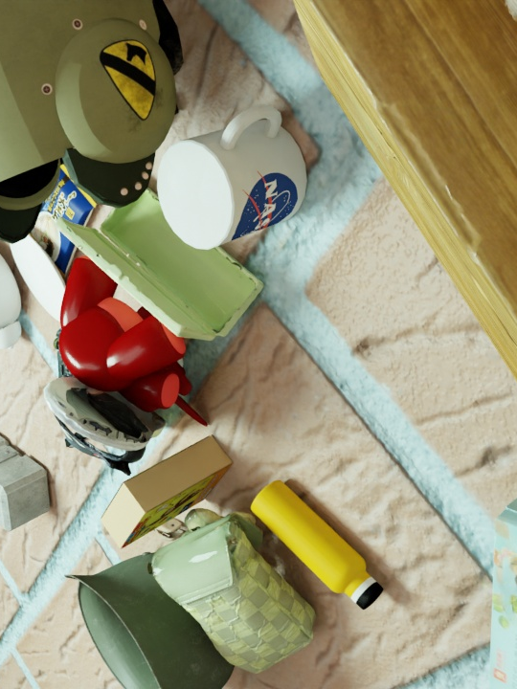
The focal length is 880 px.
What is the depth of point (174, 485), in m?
0.936
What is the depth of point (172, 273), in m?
0.800
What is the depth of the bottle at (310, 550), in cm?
85.6
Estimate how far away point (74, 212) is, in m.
1.017
